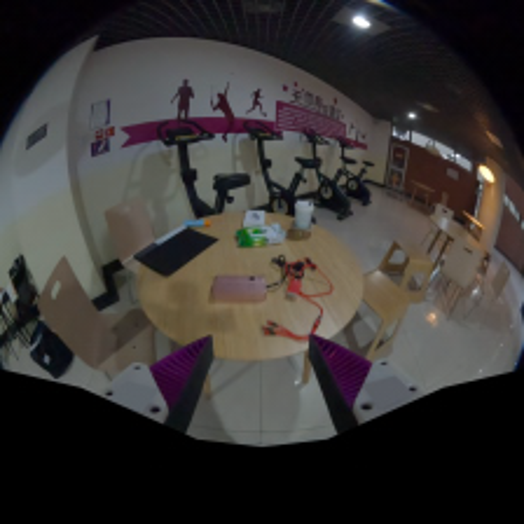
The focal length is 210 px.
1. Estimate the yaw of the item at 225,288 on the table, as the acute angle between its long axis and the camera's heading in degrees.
85°
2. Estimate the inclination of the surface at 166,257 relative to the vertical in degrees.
86°
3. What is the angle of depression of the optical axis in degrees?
36°
